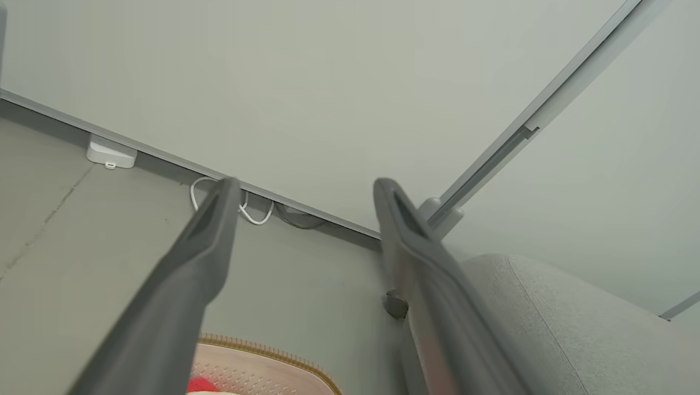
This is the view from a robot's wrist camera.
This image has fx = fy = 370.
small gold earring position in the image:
not visible
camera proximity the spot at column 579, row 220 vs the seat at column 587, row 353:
seat at column 587, row 353
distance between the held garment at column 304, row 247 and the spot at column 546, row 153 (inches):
not found
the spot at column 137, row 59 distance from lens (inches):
23
